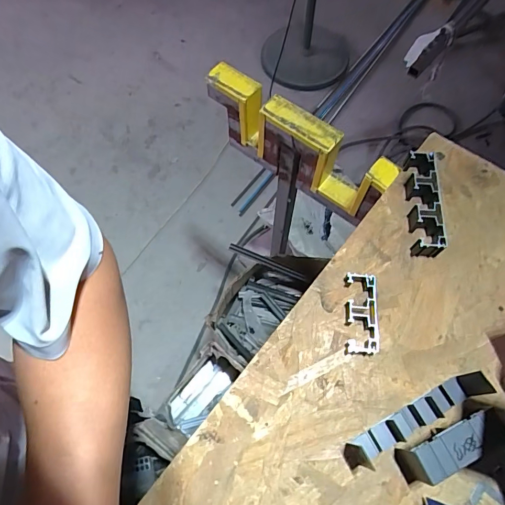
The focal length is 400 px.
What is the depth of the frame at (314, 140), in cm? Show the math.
Edge pixels: (207, 79), (388, 188)
True size ~ 33.8 cm
Apparent size = sqrt((388 - 207)**2 + (188 - 79)**2) = 211 px
Distance = focal length * true size / apparent size = 400 * 33.8 / 211 = 64.1 cm
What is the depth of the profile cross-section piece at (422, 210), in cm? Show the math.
Edge pixels: (419, 151), (429, 257)
True size ~ 13.4 cm
Apparent size = sqrt((429 - 419)**2 + (257 - 151)**2) = 106 px
Distance = focal length * true size / apparent size = 400 * 13.4 / 106 = 50.6 cm
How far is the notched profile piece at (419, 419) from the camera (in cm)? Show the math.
Edge pixels: (344, 460), (485, 378)
True size ~ 16.3 cm
Apparent size = sqrt((485 - 344)**2 + (460 - 378)**2) = 163 px
Distance = focal length * true size / apparent size = 400 * 16.3 / 163 = 40.0 cm
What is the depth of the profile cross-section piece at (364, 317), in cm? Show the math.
Edge pixels: (361, 273), (363, 355)
True size ~ 9.2 cm
Apparent size = sqrt((363 - 361)**2 + (355 - 273)**2) = 82 px
Distance = focal length * true size / apparent size = 400 * 9.2 / 82 = 44.9 cm
